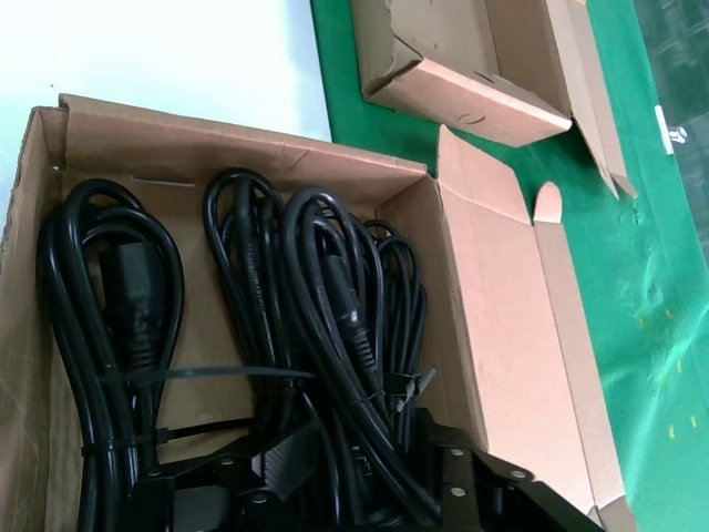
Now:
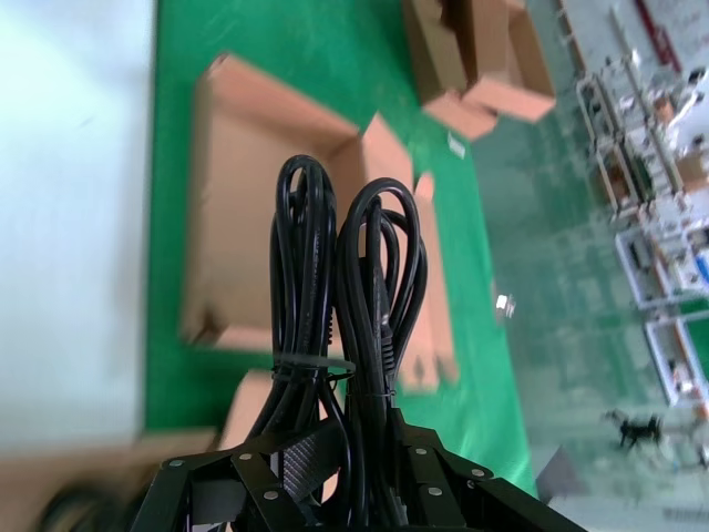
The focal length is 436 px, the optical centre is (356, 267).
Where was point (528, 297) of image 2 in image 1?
hidden
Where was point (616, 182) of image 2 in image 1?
out of view
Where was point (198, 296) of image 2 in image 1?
[389, 21]
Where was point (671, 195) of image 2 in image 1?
out of view
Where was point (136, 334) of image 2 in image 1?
[320, 85]
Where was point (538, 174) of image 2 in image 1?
[664, 50]
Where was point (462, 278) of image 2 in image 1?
[626, 98]
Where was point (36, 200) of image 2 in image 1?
out of view
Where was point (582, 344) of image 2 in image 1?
out of view
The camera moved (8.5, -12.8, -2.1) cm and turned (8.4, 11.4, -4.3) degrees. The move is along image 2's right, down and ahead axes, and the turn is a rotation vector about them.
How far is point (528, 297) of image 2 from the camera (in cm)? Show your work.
Same point in image 1: hidden, so can't triangulate
Estimated depth ≈ 294.0 cm
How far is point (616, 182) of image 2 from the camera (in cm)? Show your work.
Same point in image 1: out of view, so can't triangulate
Estimated depth ≈ 492.2 cm
